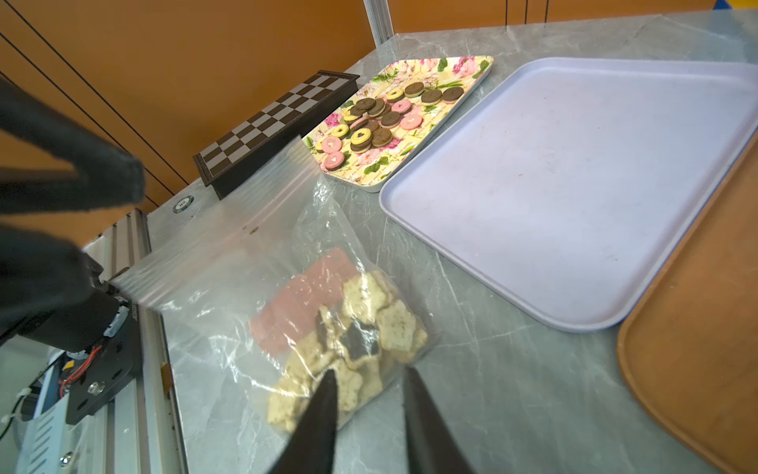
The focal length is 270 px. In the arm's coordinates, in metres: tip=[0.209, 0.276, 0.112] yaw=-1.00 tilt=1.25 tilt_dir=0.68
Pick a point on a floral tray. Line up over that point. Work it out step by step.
Floral tray: at (367, 168)
Spot straight below the gripper: (423, 434)
Gap right in the picture ≈ -0.037 m
Gap up in the picture ≈ 0.271 m
Picture right, in the arm's axes = (cos(yaw), sin(yaw)) = (cos(-1.00), sin(-1.00)) = (0.540, -0.841)
Picture up, in the arm's axes = (-sin(yaw), cos(yaw)) = (0.841, 0.540)
Move = gap right · picture right + gap up · picture up = -0.037 · (0.540, -0.841) + 0.271 · (0.841, 0.540) = (0.208, 0.177) m
Goal = tip + move = (0.209, 0.276) + (0.208, 0.177) = (0.417, 0.453) m
Distance to move = √(0.208² + 0.177²) = 0.273 m
Lined up before moving (within 0.02 m)? 0.273 ≥ 0.02, so no
